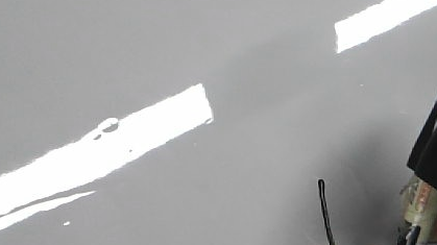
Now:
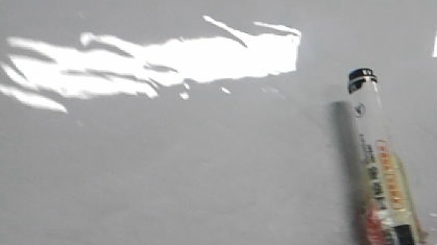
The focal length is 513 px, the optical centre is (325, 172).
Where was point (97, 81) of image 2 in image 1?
out of view
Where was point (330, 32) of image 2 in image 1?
[166, 200]
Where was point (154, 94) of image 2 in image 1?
out of view
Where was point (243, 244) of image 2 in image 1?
out of view
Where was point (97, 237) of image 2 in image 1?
out of view
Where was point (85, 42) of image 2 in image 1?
out of view
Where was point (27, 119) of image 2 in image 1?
out of view
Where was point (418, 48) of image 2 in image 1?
[271, 166]
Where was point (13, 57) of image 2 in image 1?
out of view
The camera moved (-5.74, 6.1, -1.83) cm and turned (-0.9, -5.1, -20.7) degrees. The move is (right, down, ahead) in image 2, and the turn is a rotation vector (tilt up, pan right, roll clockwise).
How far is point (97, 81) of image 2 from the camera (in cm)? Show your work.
Same point in image 1: out of view, so can't triangulate
Depth ~ 20.6 cm
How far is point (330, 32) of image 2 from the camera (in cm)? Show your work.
Same point in image 1: (166, 200)
Lens distortion: small
Corrected for the turn = (166, 200) rotated by (0.9, 5.1, 20.7) degrees = (216, 143)
Disparity in x = 216 - 330 = -114 px
Pixels from centre = 216 - 325 = -109 px
Depth = (focal length * move right - pixels from centre * move ahead) / disparity = (513 * (-5.74) - (-109) * (-1.83)) / (-114) = (-2944.62 - 199.47) / (-114) = -3144.09 / (-114) = 27.6 cm
